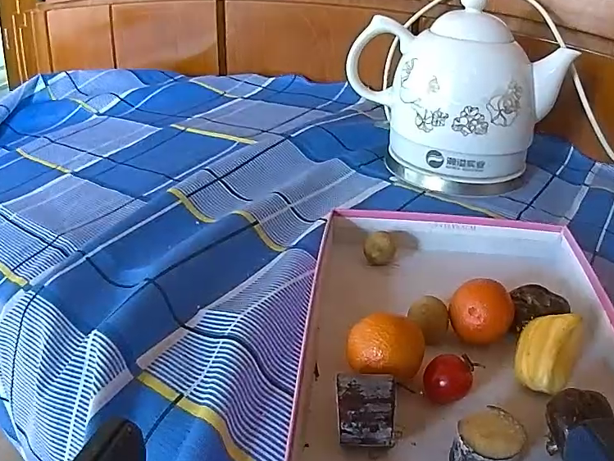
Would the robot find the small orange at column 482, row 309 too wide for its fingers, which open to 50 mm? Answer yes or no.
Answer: No.
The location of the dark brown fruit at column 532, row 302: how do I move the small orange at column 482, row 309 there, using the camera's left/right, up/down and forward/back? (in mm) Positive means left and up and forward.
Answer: -38, 3, 17
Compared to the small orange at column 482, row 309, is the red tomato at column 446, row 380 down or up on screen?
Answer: down
